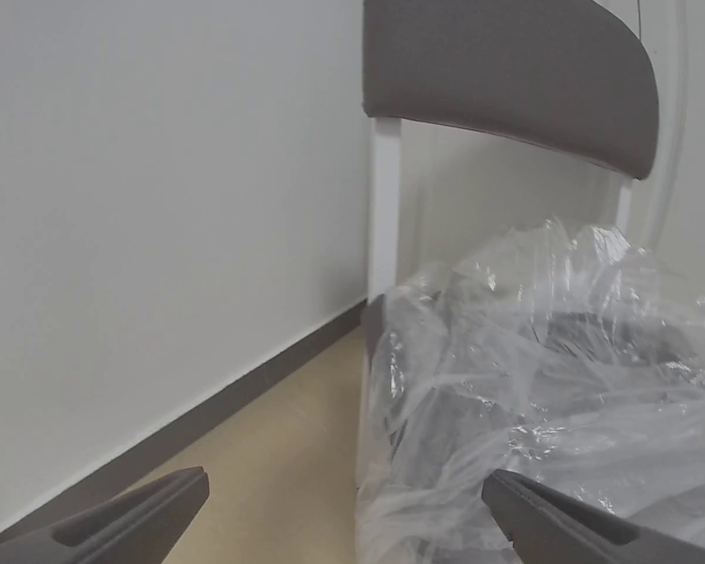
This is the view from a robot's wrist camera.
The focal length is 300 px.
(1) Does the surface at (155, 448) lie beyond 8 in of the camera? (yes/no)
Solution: yes
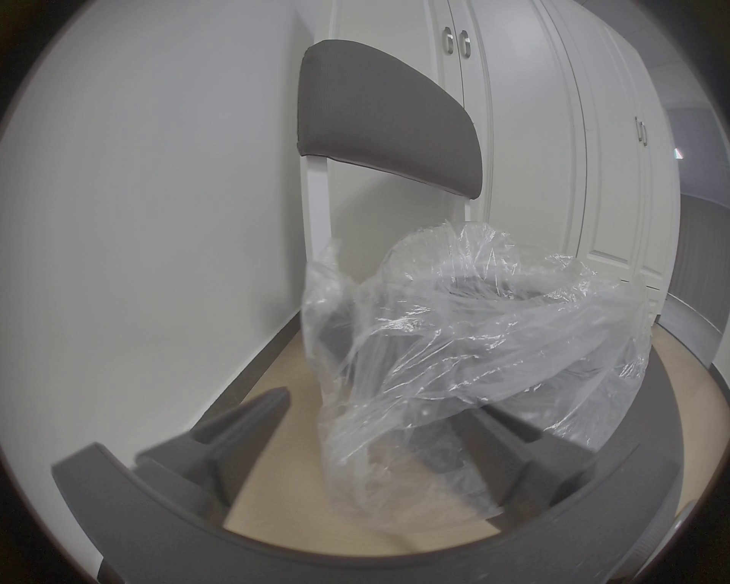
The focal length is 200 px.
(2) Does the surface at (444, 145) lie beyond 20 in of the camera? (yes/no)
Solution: no
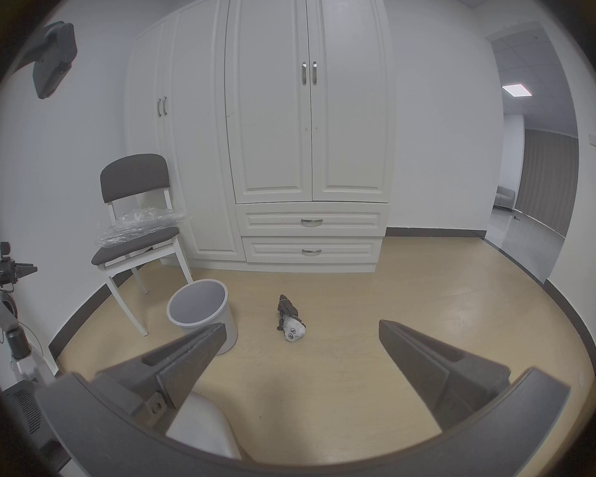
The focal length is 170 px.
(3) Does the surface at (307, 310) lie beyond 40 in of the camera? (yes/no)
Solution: no
